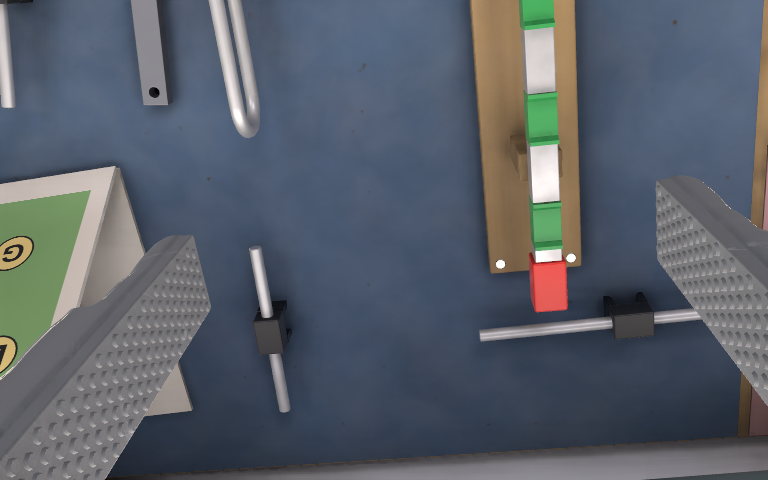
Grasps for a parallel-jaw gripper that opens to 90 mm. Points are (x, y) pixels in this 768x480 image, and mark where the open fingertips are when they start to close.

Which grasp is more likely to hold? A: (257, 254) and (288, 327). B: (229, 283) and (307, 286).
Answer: B

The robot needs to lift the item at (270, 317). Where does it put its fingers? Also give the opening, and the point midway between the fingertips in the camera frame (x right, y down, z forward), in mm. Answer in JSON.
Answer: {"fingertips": [[248, 291], [290, 288]], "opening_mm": 30, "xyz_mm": [-79, 34, 506]}

